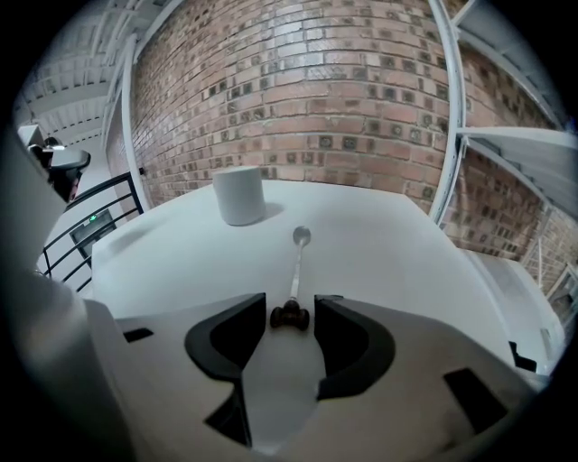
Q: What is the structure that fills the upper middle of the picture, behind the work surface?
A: A brick wall.
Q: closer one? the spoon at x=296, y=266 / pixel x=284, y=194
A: spoon at x=296, y=266
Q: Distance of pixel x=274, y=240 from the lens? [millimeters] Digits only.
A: 201
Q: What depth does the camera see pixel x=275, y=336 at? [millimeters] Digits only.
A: 91
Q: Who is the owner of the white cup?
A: The photo does not show who owns the cup.
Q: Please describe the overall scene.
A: A wide-angle view shows a white tabletop in front of a brick wall, with a white cup and a spoon on it. The black jaws of a gripper appear in the foreground. White metal framing stands at the sides, and a dark railing is visible on the left.
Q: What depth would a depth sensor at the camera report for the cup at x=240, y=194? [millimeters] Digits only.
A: 205
